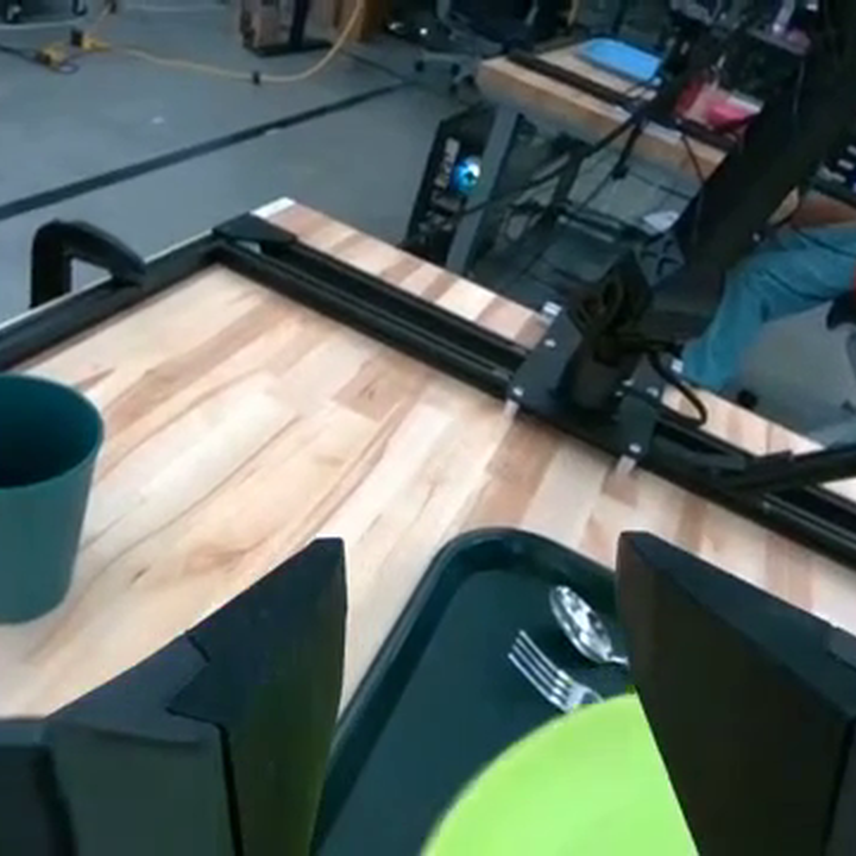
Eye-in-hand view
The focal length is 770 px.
Input: How should I move, left or right, to get my gripper in line with the cup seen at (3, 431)?
Output: left
Input: How should I move, left or right, to get my gripper in line with the fork?
Output: right
Input: How should I move, left or right, to get my gripper in line with the spoon?
Output: right
Input: Robot, how far up or down in your own frame do you need to shift to line up with the spoon?
Output: 0.218 m down
Input: How far in the gripper's pointing direction does the spoon lie beyond the fingertips?
Output: 0.320 m
Input: In this image, how far are the gripper's fingertips from the tray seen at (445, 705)?
Output: 0.337 m
